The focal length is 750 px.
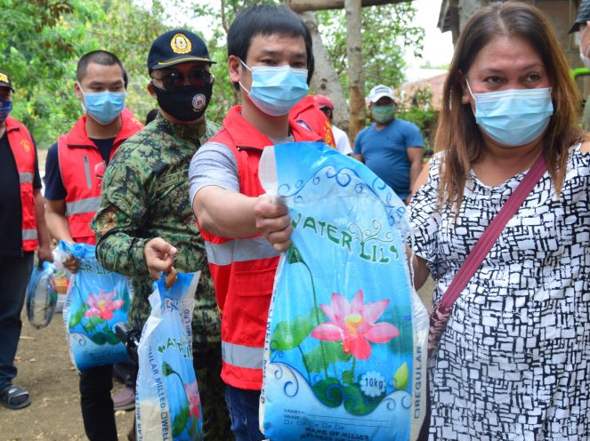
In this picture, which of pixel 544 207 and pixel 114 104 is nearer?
pixel 544 207

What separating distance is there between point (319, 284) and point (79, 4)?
54.8ft

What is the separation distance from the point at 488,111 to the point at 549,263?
0.43 m

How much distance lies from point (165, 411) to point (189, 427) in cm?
14

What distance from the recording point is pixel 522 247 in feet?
6.17

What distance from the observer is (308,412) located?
71.6 inches

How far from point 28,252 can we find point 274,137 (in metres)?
3.73

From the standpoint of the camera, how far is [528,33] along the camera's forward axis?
1.97 m

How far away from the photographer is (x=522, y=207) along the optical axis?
75.2 inches

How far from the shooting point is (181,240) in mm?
2795

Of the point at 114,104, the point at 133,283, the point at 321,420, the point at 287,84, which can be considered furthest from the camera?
the point at 114,104

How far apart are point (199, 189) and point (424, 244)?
2.11 feet

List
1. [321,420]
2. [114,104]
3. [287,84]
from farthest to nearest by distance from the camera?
[114,104]
[287,84]
[321,420]

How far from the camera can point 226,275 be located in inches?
89.1

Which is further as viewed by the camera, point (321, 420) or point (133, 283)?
point (133, 283)

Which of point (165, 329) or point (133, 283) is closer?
point (165, 329)

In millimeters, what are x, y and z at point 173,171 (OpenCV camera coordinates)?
(-455, -184, 2806)

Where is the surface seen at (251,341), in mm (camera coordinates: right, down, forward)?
(-128, 357, 2213)

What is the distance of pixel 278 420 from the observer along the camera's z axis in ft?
6.04

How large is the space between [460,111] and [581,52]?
1.50 metres

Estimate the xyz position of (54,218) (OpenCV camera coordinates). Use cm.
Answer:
(-132, -1, 412)

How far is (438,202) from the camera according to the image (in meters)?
2.11

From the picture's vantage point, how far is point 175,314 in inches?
100
